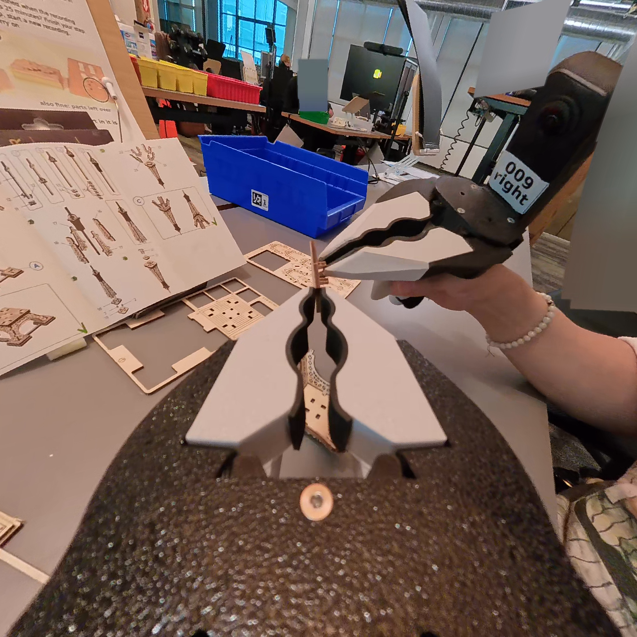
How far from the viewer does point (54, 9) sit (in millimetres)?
263

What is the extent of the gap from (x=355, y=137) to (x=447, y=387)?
4150 mm

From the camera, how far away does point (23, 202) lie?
22.7 centimetres

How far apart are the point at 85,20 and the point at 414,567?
1.643 ft

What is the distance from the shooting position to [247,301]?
0.332 meters

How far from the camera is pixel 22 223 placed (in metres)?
0.225

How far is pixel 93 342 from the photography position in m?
0.241

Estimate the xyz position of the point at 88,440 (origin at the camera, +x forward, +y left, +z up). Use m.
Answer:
(0.183, 0.158, -0.083)

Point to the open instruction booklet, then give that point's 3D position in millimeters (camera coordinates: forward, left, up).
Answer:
(103, 224), at (254, 204, 90)

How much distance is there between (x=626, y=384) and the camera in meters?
0.280

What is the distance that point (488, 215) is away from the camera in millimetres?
197

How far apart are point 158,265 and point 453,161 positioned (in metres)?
6.085

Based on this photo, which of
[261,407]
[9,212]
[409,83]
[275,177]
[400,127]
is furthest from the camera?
[400,127]

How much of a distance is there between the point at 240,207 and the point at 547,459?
1.975 ft

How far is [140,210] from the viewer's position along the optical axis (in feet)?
0.926

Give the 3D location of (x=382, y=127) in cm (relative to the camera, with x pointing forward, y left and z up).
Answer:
(401.7, -96.5, 287.0)

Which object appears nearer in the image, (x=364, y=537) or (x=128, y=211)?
(x=364, y=537)

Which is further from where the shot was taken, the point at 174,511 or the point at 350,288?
the point at 350,288

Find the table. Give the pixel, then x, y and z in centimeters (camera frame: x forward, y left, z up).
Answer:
(69,431), at (18.4, 17.2, -7.8)

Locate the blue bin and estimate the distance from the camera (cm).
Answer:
(286, 182), 46.9 cm
